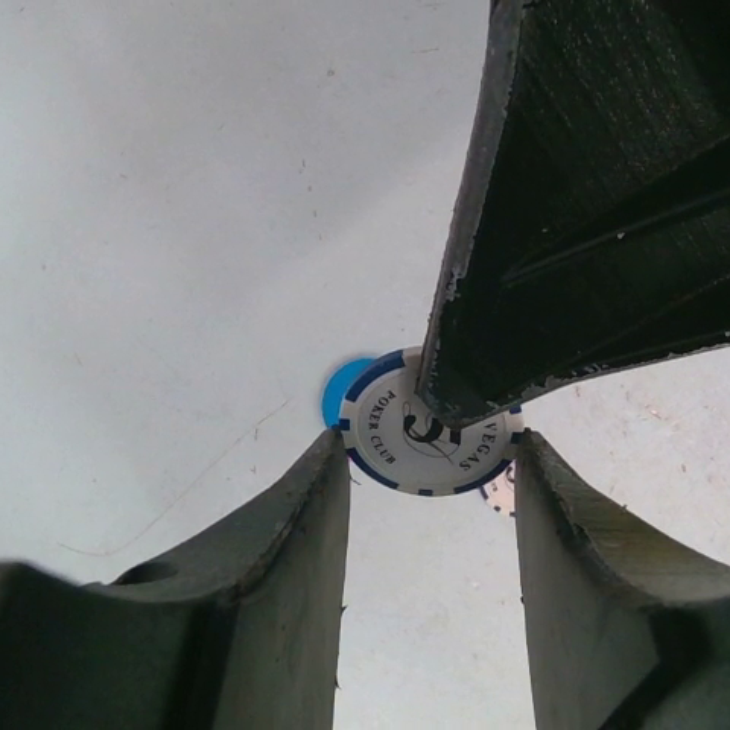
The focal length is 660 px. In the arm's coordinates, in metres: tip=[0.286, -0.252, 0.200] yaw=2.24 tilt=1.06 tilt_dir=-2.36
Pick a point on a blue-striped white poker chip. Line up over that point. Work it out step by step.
Blue-striped white poker chip: at (426, 460)
Going straight down, the gripper lands at: (434, 445)
Offset right in the picture ≈ -0.002 m
Offset up in the picture ≈ -0.004 m
Picture right, in the arm's axes = (cos(yaw), sin(yaw)) = (cos(2.24), sin(2.24)) = (-0.620, 0.784)
Picture up, in the arm's axes = (-sin(yaw), cos(yaw)) = (-0.784, -0.620)
Move = offset right × picture right + offset up × picture up = -0.002 × (-0.620, 0.784) + (-0.004) × (-0.784, -0.620) = (0.004, 0.001) m
New position = tip + move = (0.286, -0.252) + (0.004, 0.001) = (0.290, -0.251) m
Length of the move = √(0.004² + 0.001²) = 0.004 m
Lined up before the move (within 0.02 m)? 0.004 < 0.02, so yes
